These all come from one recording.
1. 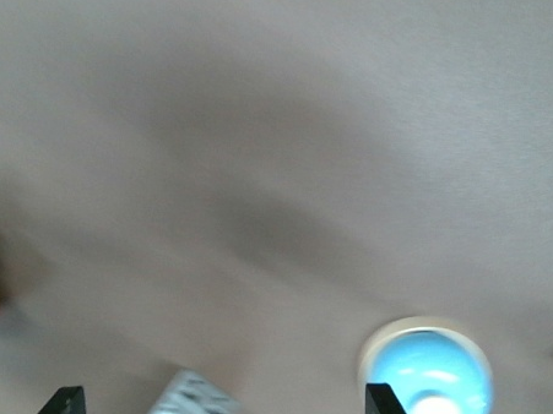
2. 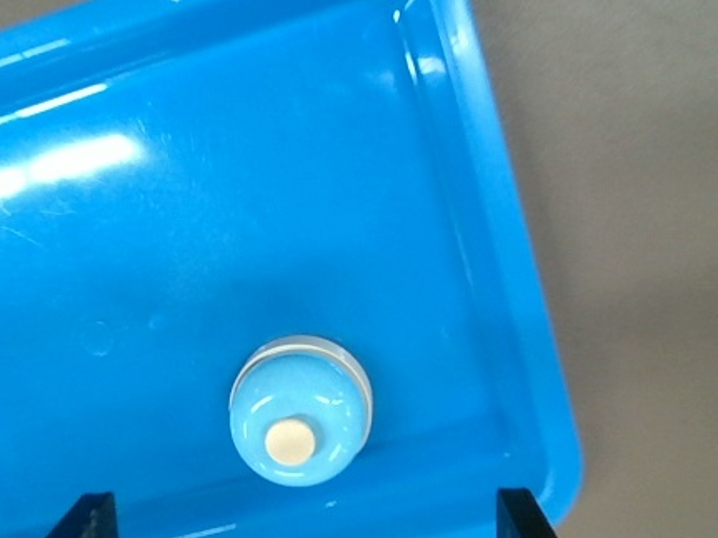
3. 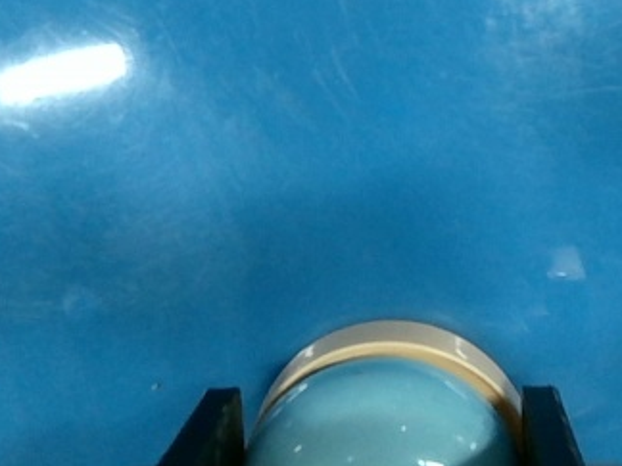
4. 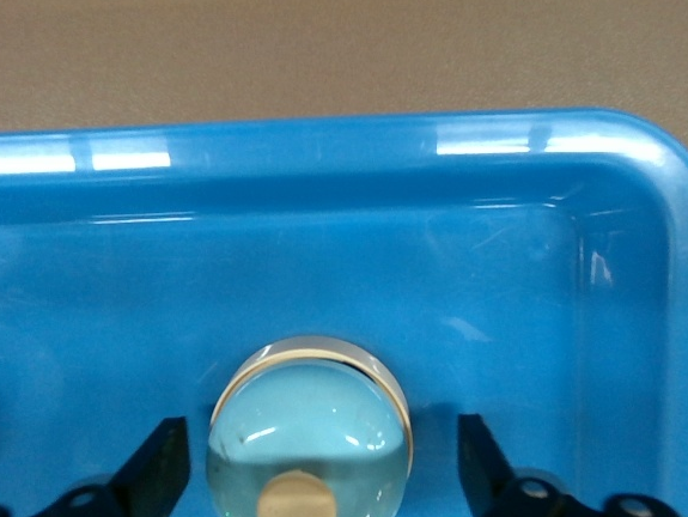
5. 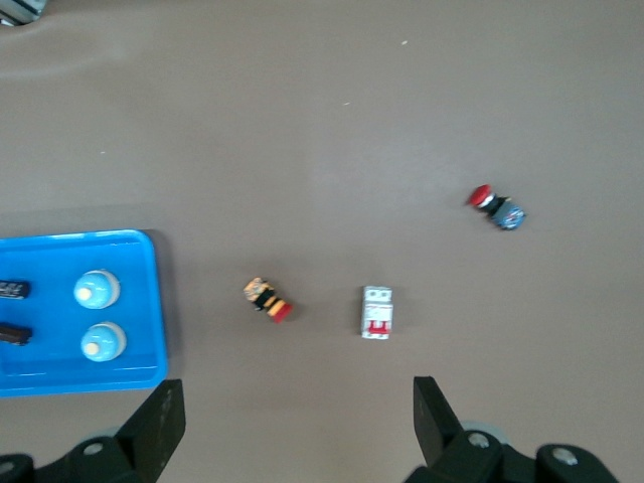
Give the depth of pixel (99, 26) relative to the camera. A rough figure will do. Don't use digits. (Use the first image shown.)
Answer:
twenty-five centimetres
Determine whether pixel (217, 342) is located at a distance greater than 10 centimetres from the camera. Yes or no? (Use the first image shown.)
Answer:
yes
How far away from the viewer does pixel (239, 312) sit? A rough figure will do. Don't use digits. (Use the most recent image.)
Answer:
sixty-five centimetres
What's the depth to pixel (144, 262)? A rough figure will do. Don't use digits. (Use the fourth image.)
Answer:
fifteen centimetres
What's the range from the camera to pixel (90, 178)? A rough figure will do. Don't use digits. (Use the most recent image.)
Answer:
sixty-four centimetres
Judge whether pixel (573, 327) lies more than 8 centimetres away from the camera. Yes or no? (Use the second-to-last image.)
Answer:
yes
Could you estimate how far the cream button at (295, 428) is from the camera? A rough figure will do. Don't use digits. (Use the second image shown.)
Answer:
twenty-six centimetres
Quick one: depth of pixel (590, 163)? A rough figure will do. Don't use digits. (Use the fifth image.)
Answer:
sixty centimetres
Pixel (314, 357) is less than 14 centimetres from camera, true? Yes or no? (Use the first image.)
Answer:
no
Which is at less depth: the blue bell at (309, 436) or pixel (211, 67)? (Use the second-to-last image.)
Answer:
the blue bell at (309, 436)
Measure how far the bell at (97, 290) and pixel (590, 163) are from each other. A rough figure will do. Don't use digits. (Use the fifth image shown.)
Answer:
eighty centimetres
